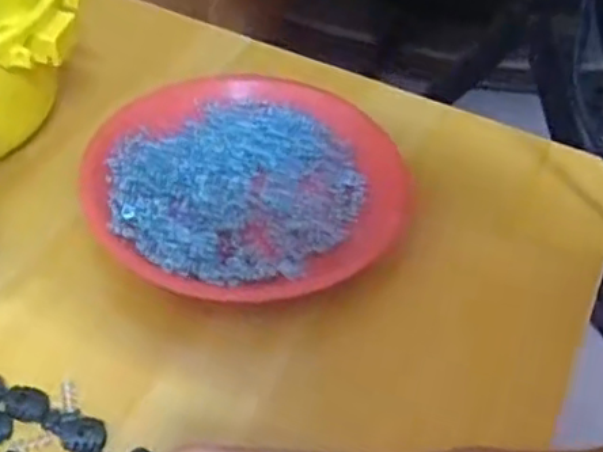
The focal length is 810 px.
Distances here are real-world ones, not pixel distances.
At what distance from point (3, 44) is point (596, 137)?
4.116 ft

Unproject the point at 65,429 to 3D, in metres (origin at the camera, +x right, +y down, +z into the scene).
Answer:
(-0.114, 0.099, 0.392)

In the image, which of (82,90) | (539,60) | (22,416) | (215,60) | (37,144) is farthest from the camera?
(539,60)

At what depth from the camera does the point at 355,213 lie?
497 millimetres

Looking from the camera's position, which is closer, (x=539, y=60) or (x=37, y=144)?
(x=37, y=144)

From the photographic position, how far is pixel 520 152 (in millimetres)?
564

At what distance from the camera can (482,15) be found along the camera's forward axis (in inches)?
54.64

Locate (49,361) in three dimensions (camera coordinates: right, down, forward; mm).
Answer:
(-131, 71, 419)

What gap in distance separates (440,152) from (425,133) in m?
0.022

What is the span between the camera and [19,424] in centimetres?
39.2

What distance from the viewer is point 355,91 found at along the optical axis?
59.8 cm

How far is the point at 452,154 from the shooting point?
54.6 centimetres

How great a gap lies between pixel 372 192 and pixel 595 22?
3.375 ft

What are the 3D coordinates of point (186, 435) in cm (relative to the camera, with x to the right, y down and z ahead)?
(-5.7, 10.3, 40.4)

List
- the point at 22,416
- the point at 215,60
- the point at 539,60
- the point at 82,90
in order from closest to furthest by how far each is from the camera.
the point at 22,416
the point at 82,90
the point at 215,60
the point at 539,60

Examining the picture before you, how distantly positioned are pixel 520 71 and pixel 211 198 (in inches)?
42.99

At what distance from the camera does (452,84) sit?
154.9cm

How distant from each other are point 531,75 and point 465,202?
1010mm

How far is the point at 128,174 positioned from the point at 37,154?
0.281 ft

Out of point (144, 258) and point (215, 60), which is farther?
point (215, 60)

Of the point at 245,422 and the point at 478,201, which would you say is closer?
the point at 245,422

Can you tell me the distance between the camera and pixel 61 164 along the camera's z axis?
554mm

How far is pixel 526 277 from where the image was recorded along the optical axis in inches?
19.25
